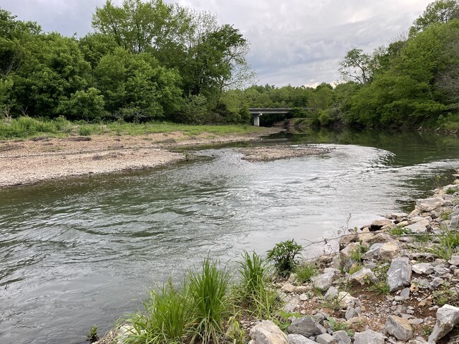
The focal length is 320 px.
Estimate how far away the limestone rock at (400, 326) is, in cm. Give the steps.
Opposite edges: (384, 328), (413, 328)
Actual span ≈ 31.7 cm
Apparent span = 413 - 384 = 29 px
Distance from the camera = focal length * actual span / apparent span = 320 * 31.7 / 29 = 349.8 cm
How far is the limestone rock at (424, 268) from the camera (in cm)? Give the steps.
Opposite edges: (411, 268), (433, 268)
Actual span ≈ 32.6 cm
Apparent span = 433 - 411 = 22 px
Distance from the camera = focal length * actual span / apparent span = 320 * 32.6 / 22 = 474.2 cm
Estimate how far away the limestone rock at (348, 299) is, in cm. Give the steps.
Opposite edges: (337, 299), (357, 299)
Actual span ≈ 28.8 cm
Apparent span = 357 - 337 = 20 px
Distance from the camera = focal length * actual span / apparent span = 320 * 28.8 / 20 = 460.8 cm
